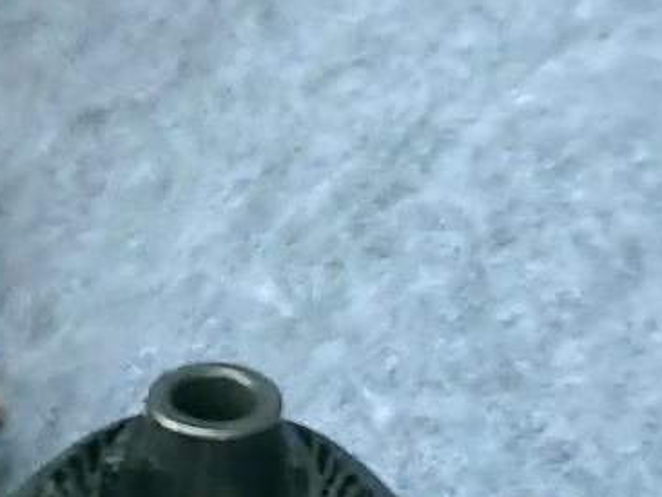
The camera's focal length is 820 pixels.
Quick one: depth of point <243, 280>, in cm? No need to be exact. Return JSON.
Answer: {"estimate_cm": 17}
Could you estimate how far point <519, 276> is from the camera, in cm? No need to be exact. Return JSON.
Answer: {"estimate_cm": 16}
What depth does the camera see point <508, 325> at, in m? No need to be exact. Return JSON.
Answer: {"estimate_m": 0.16}
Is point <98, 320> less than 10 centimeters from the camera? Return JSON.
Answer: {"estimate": false}
